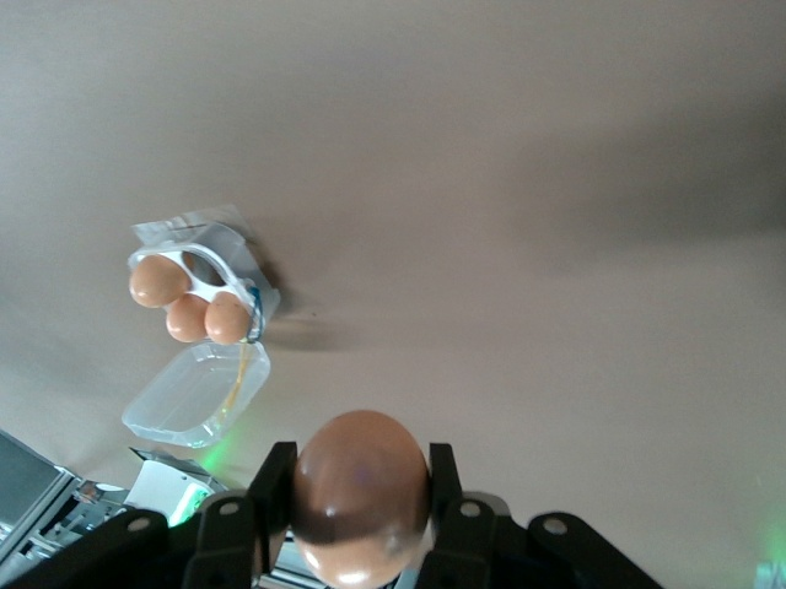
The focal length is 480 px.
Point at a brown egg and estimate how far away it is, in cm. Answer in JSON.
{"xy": [160, 281], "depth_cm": 37.8}
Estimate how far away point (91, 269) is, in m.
0.499
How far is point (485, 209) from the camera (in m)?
0.288
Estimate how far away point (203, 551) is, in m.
0.098
